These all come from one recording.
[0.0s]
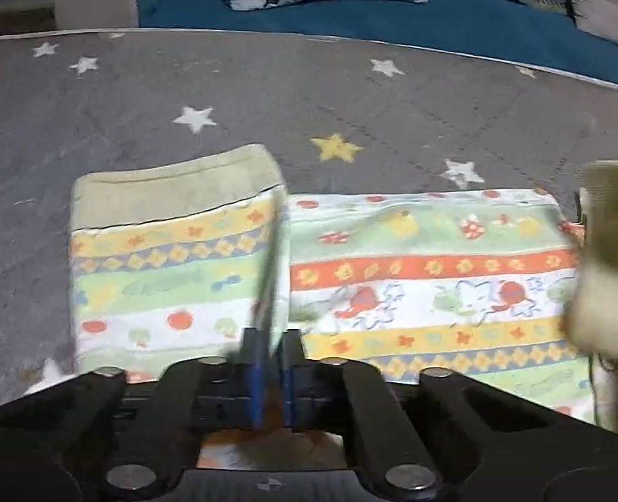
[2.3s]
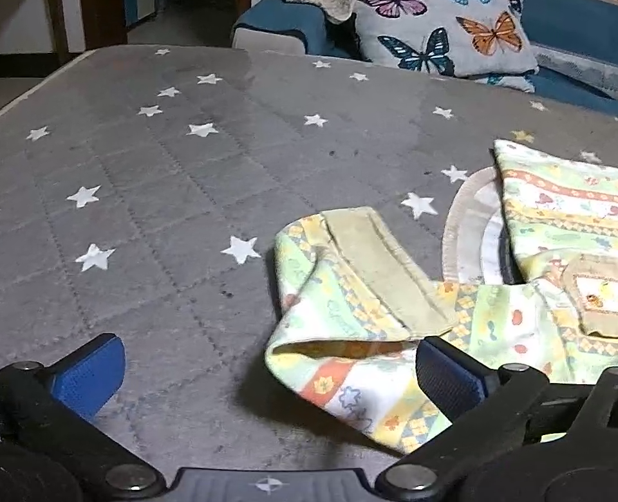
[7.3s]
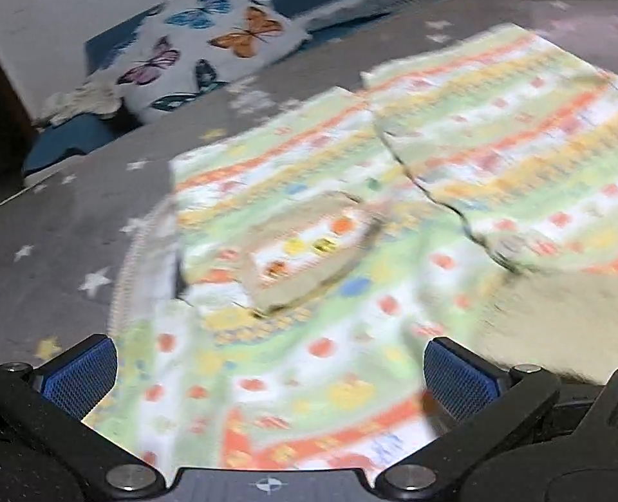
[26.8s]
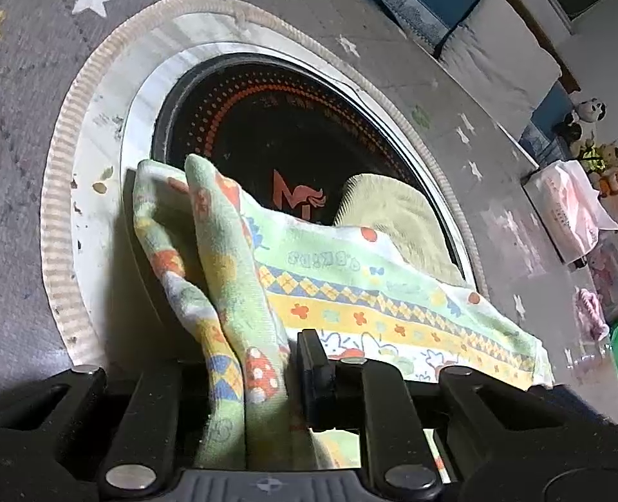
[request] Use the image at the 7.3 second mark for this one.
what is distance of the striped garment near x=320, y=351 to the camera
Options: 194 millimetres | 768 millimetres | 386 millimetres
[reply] 194 millimetres
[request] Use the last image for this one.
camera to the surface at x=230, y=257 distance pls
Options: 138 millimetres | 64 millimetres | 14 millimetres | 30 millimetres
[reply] 138 millimetres
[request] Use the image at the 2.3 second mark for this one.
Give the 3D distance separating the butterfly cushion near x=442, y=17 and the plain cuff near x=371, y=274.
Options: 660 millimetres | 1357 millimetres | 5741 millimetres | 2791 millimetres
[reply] 1357 millimetres
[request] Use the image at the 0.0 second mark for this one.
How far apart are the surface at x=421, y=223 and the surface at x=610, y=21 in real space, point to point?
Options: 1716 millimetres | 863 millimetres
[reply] 1716 millimetres
